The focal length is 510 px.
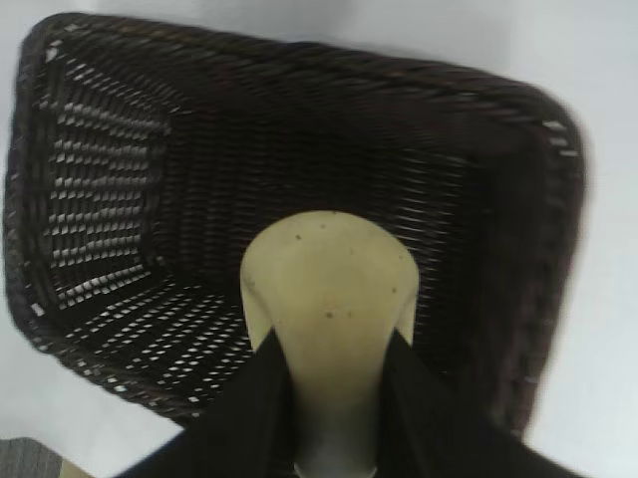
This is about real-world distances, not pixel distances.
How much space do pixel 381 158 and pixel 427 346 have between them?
0.386 feet

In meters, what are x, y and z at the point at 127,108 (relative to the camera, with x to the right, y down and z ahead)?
(-0.135, -0.083, 0.356)

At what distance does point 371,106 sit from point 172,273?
0.697ft

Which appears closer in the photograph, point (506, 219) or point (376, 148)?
point (506, 219)

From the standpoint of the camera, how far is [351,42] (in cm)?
32.3

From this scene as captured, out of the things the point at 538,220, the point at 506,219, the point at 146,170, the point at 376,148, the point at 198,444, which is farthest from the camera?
the point at 146,170

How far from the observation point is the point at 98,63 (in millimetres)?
312

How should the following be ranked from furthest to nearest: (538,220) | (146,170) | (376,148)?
1. (146,170)
2. (376,148)
3. (538,220)

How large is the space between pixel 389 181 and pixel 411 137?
0.038 metres

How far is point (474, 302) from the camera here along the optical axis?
291 mm

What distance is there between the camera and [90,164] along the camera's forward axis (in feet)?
1.133

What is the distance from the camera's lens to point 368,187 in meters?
0.320

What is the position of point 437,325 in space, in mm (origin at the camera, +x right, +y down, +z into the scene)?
(68, 58, 306)

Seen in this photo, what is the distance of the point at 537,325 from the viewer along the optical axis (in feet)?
0.634

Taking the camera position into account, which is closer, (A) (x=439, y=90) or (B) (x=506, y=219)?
(A) (x=439, y=90)

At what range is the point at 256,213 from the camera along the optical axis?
347 millimetres

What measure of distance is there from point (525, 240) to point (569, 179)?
0.030 metres

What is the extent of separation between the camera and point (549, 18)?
0.285m

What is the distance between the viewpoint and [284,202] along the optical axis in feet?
1.115

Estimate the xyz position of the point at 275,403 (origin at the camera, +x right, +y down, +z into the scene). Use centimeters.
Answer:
(-0.8, 2.8, 8.2)

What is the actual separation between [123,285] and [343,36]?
0.228 m

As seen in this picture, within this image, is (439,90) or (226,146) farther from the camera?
(226,146)

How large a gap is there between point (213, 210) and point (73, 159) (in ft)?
0.311
